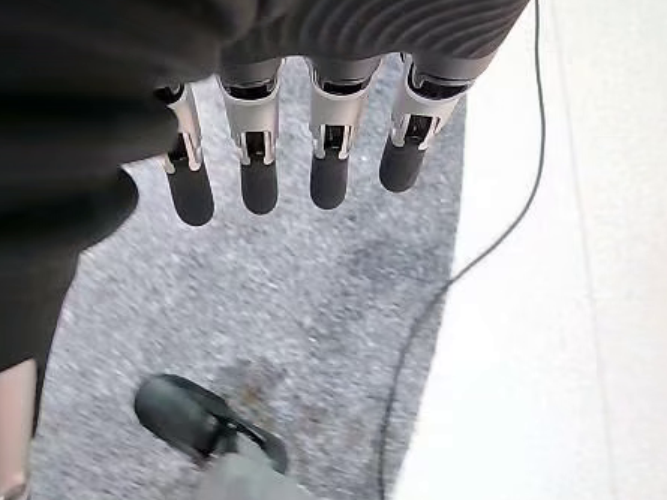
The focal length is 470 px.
Is point (153, 472) in excess of 0.32 m from the lens? Format: JSON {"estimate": true}
How much distance separates the camera from point (594, 110) (m)? Roughly is fine. Format: JSON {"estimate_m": 0.86}
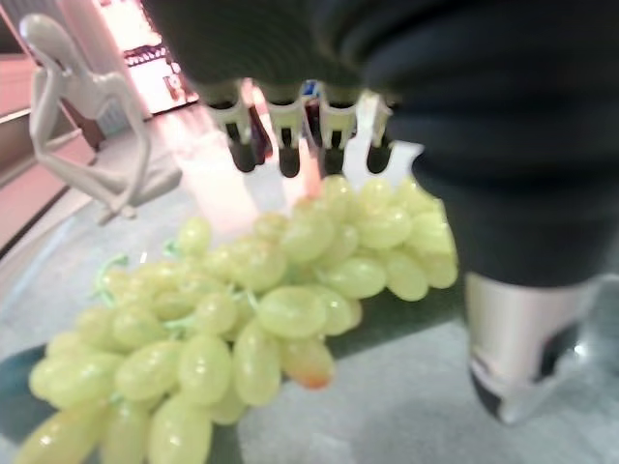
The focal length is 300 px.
Is point (267, 349) in excess of 0.05 m from the lens? Format: JSON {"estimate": true}
How much distance separates the camera from point (531, 251) (m)? Roughly is fine. Format: JSON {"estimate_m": 0.05}
